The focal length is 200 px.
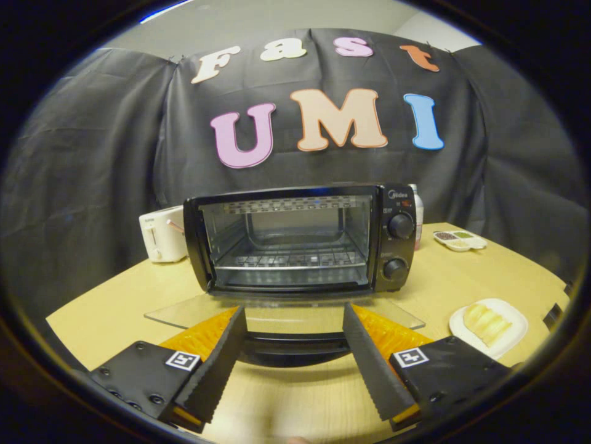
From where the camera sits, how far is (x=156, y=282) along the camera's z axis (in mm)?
407

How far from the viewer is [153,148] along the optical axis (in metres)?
0.784

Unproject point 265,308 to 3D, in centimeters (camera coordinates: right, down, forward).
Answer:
(-5.2, 16.9, 31.3)

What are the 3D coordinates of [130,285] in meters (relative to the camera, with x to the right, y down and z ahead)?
(-0.463, 0.194, 0.392)

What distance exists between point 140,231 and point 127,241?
0.092 metres

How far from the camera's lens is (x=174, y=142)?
788 millimetres

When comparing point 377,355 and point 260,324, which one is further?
point 260,324

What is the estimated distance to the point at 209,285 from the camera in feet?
1.004

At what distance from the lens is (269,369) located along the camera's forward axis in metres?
0.186

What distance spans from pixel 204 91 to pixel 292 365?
1.153 metres

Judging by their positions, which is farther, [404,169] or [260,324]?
[404,169]

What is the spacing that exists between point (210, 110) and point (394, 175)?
2.830ft

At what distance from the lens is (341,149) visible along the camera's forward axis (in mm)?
703

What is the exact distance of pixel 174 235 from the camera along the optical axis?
19.45 inches

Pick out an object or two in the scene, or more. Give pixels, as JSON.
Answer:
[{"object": "plain grey-white room wall", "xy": [269, 18]}]

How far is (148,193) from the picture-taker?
0.799m

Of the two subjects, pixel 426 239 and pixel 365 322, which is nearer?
pixel 365 322

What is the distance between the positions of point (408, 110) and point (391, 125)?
12.9 cm
